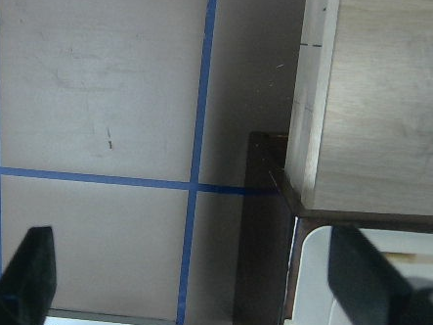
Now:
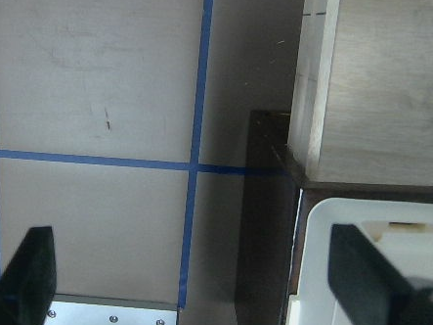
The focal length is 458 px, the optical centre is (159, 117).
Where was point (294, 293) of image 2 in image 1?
[289, 317]
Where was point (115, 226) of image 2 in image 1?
[116, 243]
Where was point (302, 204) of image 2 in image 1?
[297, 231]
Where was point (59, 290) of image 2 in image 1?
[58, 304]
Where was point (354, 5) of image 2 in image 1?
[350, 36]
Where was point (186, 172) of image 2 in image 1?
[185, 191]
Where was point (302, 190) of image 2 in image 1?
[297, 218]
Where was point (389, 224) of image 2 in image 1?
hidden
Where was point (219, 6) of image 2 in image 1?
[219, 30]
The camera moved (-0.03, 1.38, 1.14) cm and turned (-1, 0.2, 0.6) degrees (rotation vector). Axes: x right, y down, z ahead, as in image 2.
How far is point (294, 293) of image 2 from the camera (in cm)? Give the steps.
Same point in image 1: (289, 317)
Lens distortion: small
Corrected for the turn = (289, 317) rotated by (1, -0.2, -0.6) degrees = (288, 306)
Parallax in y = 306 − 293 = 13 px
Pixels from centre = 306 − 117 = 189 px
Depth = (focal length × move down − pixels from centre × move ahead) / parallax = (458 × 1.38 − 189 × 1.14) / 13 = (632.04 − 215.46) / 13 = 416.58 / 13 = 32.0 cm
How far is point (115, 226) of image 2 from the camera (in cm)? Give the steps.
Same point in image 1: (116, 243)
Lens distortion: small
Corrected for the turn = (116, 243) rotated by (1, -0.2, -0.6) degrees = (116, 235)
Parallax in y = 235 − 226 = 9 px, too small to triangulate
Depth by eye ≈ 55.8 cm
